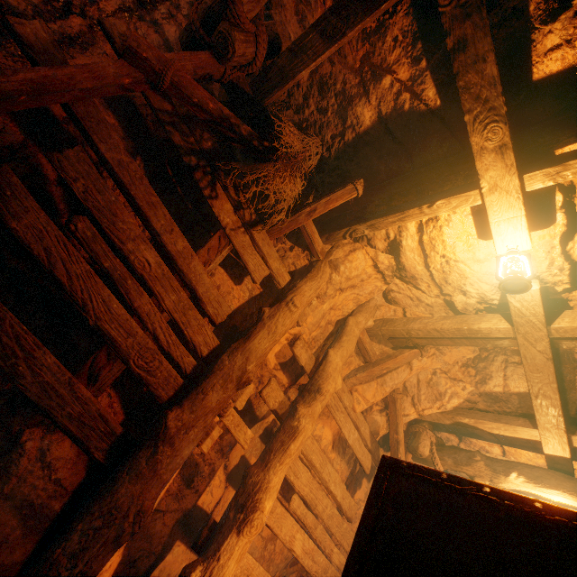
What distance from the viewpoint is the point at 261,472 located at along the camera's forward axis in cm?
281

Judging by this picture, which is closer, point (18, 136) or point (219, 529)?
point (18, 136)

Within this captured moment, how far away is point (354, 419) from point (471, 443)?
2.72 meters

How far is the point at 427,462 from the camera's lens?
5.00 meters

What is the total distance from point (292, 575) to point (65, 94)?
20.1ft

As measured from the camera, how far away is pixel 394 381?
4613 mm

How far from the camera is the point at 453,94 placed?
8.98ft

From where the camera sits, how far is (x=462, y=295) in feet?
12.9

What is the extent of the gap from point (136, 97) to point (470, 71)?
3.07 metres

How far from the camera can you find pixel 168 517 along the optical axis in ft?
9.31

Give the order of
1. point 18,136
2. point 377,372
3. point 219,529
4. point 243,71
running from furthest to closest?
point 377,372 > point 243,71 > point 219,529 > point 18,136

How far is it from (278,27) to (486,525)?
173 inches

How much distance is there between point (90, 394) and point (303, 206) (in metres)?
2.86

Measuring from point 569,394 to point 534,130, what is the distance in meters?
3.56

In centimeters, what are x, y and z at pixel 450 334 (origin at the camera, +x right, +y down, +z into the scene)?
(214, 62, 382)

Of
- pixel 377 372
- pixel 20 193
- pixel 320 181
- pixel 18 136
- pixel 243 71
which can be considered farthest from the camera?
pixel 377 372

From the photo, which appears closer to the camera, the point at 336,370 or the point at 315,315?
the point at 336,370

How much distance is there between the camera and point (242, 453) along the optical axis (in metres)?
3.62

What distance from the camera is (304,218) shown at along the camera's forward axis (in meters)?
3.57

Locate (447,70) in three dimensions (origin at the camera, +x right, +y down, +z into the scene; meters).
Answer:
(1.49, -2.04, 2.71)

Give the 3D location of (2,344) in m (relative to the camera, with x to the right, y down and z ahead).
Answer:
(-1.74, 0.34, 1.75)

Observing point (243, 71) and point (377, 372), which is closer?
point (243, 71)

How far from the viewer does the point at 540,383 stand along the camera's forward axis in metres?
3.47
